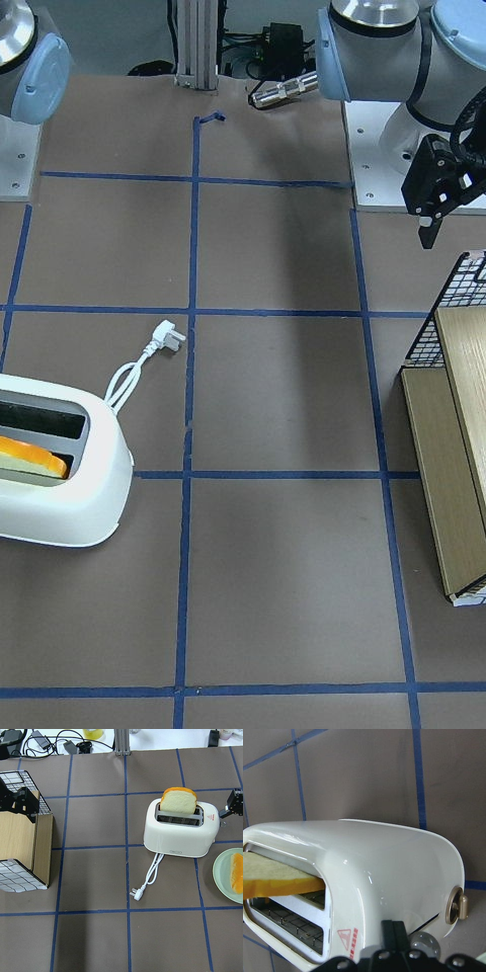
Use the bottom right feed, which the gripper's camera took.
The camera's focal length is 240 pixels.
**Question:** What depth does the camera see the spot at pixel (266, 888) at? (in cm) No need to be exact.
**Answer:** Roughly 17 centimeters.

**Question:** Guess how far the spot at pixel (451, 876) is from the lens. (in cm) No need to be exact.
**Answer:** Roughly 23 centimeters.

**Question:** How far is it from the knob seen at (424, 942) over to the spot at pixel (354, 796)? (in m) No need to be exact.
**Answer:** Roughly 0.26 meters.

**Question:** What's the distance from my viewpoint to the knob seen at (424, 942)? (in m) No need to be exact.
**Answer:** Roughly 0.15 meters.

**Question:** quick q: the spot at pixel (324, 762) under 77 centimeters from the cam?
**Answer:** Yes.

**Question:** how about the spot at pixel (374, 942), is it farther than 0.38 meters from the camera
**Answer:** No.

